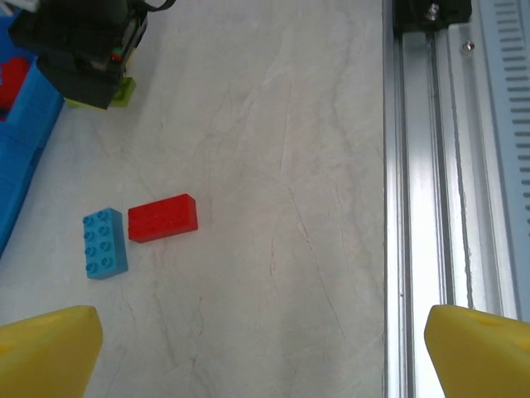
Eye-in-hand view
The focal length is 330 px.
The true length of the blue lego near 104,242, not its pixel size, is 6.5 centimetres.
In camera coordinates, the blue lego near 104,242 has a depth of 30.5 centimetres.
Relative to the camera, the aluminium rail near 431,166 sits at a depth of 28.1 centimetres.
